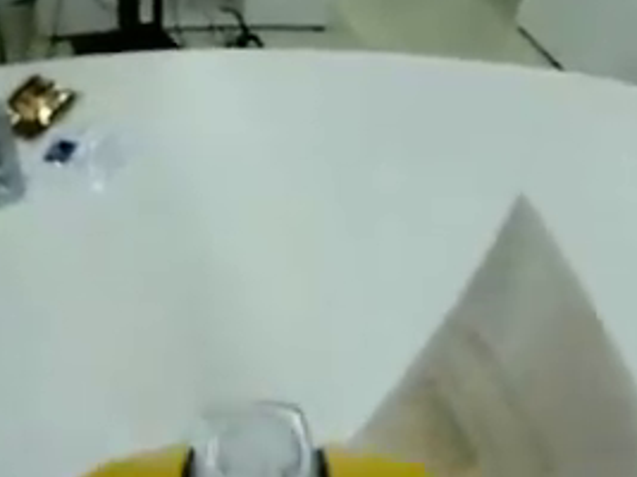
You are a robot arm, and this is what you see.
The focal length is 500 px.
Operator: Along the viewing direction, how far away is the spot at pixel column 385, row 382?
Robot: about 26.5 centimeters
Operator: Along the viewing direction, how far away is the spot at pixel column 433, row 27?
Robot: about 234.7 centimeters
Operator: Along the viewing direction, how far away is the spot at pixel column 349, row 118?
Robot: about 40.7 centimeters
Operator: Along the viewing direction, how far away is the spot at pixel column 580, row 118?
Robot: about 51.7 centimeters
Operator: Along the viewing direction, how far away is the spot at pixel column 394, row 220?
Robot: about 34.3 centimeters
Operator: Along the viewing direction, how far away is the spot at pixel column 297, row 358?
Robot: about 26.3 centimeters
